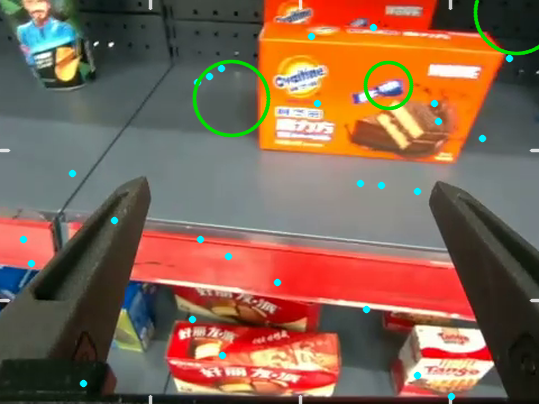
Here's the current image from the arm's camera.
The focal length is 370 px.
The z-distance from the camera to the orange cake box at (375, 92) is 0.283 meters.
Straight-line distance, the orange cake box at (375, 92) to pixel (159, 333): 0.514 meters.
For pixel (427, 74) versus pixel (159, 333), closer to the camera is pixel (427, 74).
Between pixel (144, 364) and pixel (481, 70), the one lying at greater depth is pixel (144, 364).
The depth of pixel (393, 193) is 0.295 meters.
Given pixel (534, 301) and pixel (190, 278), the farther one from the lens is pixel (190, 278).
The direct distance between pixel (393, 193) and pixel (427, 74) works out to 0.091 meters.
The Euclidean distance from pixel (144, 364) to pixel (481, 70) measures 0.584 meters.
